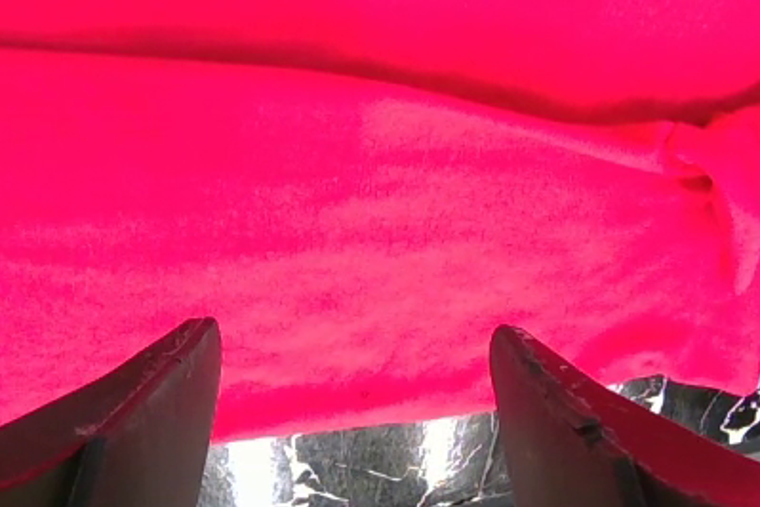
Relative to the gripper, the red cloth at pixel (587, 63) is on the right.
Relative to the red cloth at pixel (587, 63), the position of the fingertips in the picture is lower.
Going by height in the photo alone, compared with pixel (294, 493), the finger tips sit higher.
